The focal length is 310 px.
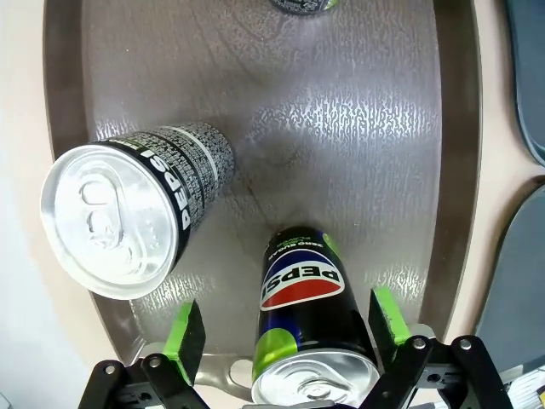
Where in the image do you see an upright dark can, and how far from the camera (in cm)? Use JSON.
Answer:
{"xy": [306, 298], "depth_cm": 13.0}

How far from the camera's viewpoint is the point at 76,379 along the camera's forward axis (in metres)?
0.307

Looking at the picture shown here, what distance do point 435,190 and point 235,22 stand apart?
17.6cm

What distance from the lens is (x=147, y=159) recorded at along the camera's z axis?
85 mm

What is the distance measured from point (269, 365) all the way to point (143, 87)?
18.1 cm

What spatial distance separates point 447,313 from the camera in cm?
21.0

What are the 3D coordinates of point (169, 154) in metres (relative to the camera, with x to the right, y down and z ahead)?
(-0.035, -0.018, 0.098)

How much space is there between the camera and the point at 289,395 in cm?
11.0

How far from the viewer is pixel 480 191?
20.2 centimetres

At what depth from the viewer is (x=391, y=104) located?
0.181 m

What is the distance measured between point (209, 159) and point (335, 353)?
0.312 ft

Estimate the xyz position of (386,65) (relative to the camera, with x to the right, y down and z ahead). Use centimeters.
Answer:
(7.2, -9.1, 17.3)

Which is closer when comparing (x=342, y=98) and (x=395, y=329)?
(x=395, y=329)

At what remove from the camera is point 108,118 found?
7.51 inches

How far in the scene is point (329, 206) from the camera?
20.6cm

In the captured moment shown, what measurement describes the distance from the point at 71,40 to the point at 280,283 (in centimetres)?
21.6

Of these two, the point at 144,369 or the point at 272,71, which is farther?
the point at 272,71

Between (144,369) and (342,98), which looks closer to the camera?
(144,369)
